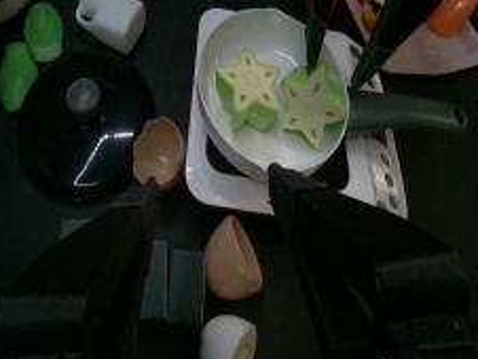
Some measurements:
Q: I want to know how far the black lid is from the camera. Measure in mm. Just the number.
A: 267
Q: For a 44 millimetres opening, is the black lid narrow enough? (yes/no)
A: No.
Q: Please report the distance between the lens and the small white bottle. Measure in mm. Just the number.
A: 302
